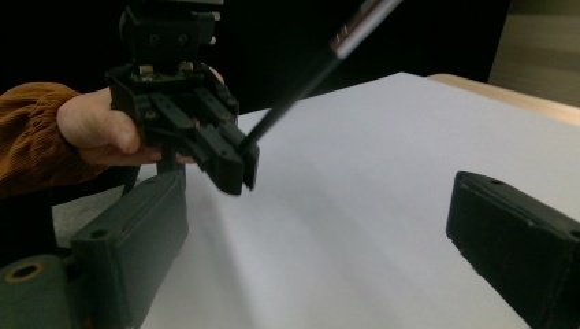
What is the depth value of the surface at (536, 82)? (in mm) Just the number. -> 1310
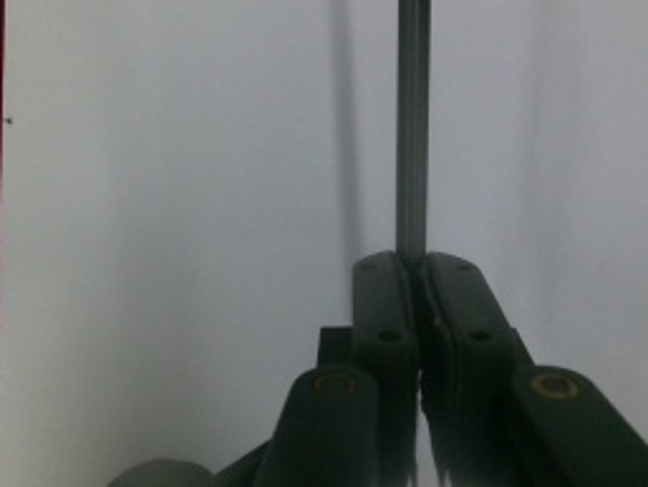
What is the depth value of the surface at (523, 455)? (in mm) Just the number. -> 63
